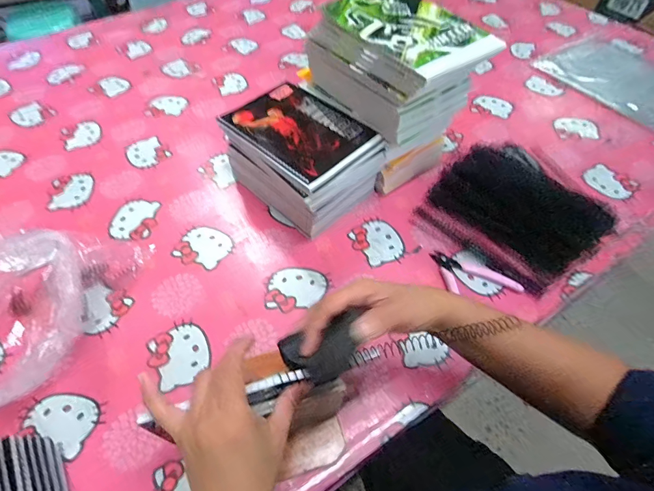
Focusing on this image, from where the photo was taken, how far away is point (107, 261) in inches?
20.51

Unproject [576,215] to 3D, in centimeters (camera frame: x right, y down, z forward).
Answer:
(36.7, -4.4, 56.2)

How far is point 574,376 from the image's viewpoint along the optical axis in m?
0.337

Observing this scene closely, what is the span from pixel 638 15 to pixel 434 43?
1741 millimetres

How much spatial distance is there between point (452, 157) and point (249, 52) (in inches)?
23.15

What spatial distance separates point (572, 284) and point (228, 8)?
108.3cm

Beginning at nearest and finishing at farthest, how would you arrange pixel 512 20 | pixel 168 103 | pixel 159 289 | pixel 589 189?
pixel 159 289 < pixel 589 189 < pixel 168 103 < pixel 512 20

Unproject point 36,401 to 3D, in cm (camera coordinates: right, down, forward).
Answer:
(-34.2, 18.4, 41.7)

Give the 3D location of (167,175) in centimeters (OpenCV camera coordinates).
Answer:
(-28.2, -12.3, 63.6)

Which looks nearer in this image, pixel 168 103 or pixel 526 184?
pixel 526 184

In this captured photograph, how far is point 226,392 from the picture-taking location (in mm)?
258

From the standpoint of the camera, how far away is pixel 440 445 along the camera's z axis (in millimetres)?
528

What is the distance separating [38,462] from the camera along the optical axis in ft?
1.146

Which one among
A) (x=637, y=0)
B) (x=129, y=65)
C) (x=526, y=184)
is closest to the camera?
(x=526, y=184)

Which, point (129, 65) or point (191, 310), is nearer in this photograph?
point (191, 310)

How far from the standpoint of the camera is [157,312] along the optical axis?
0.487 metres

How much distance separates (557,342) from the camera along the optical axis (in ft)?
1.153

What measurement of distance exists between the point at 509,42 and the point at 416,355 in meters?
0.898

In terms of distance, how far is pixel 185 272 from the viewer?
524 mm

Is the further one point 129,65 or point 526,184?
point 129,65

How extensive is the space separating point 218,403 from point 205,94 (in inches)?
27.87

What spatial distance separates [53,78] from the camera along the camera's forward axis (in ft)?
2.640

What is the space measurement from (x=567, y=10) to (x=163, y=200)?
1173 millimetres
